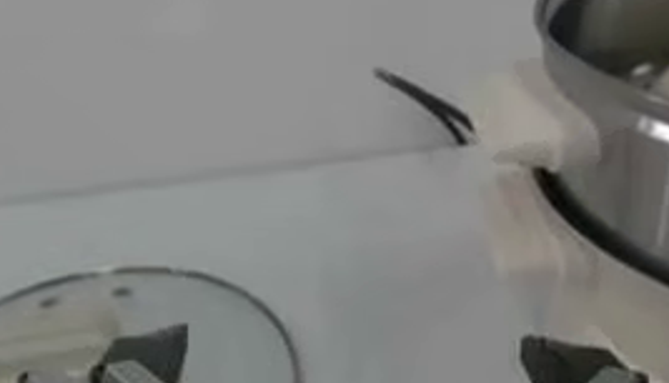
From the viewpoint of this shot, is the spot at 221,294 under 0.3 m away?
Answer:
No.
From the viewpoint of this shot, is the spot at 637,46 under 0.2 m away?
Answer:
No.
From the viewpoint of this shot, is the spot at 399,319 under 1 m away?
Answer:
Yes.
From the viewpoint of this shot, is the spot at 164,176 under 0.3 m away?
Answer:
No.
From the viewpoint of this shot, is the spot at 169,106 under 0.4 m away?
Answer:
No.
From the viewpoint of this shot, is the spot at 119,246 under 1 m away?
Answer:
Yes.
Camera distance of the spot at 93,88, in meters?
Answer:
I'd estimate 0.695 m.
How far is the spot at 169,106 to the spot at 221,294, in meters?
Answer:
About 0.206 m apart.
